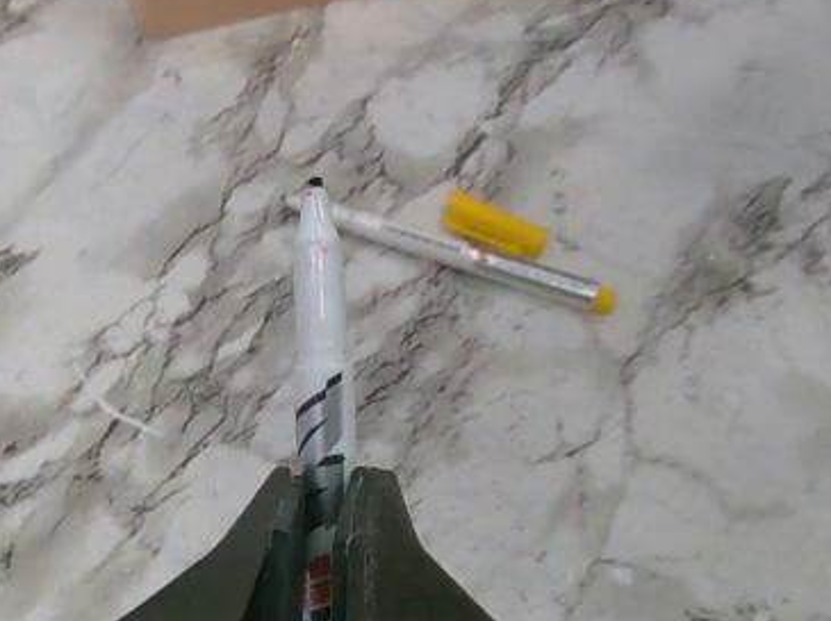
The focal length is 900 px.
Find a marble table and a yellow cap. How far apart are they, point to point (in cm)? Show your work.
Marble table: pixel (820, 392), depth ≈ 32.6 cm
Yellow cap: pixel (499, 228), depth ≈ 33.7 cm
Difference in the image plane ≈ 13.2 cm
Depth difference = 33.7 − 32.6 = 1.1 cm
Straight-line distance = √(difference in the image plane² + depth difference²) = √(13.2² + 1.1²) = 13.2 cm
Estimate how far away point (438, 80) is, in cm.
38.4
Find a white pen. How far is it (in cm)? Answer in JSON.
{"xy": [319, 337], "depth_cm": 14.9}
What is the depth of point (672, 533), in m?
0.29
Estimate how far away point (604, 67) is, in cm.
40.0
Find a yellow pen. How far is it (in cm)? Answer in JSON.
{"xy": [533, 274], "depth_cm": 33.1}
